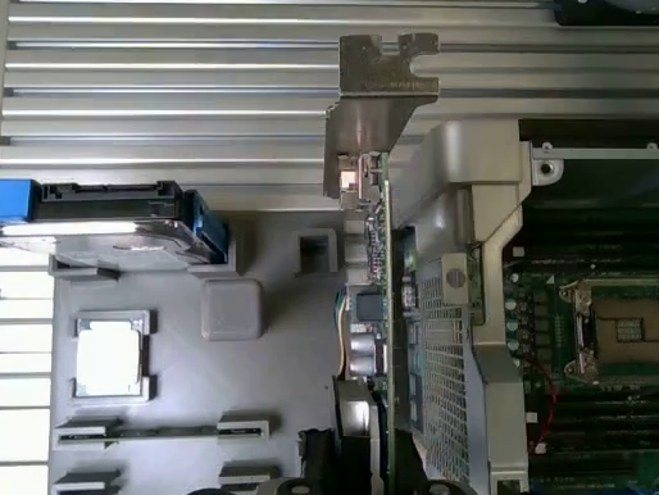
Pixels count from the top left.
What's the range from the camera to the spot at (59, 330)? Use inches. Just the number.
14.6

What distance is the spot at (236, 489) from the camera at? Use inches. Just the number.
13.6

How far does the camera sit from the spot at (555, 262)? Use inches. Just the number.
15.0

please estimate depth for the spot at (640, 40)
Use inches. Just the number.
17.2

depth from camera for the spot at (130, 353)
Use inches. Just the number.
14.1

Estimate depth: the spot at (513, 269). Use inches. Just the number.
14.9

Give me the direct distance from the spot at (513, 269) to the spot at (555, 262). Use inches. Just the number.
1.3

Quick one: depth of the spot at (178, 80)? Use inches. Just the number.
16.2

